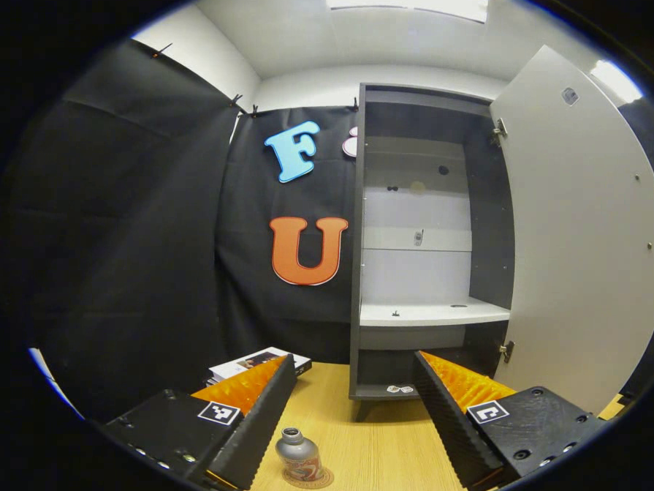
spatial distance pixel [371, 166] to pixel [214, 306] (cm): 81
spatial distance pixel [543, 269] to pixel [460, 210] (cm): 40
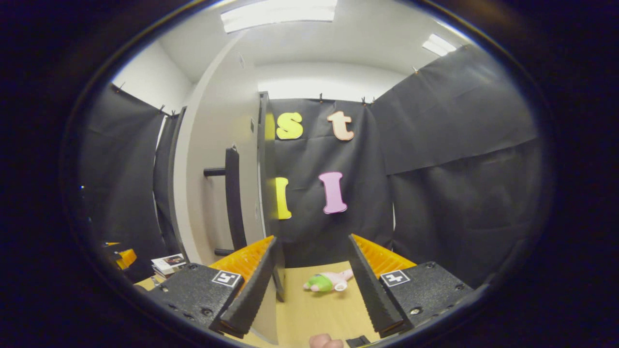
spatial distance pixel [337, 175] to pixel [316, 74] (cm): 122
spatial distance pixel [247, 173] to pixel [355, 163] (cm): 84
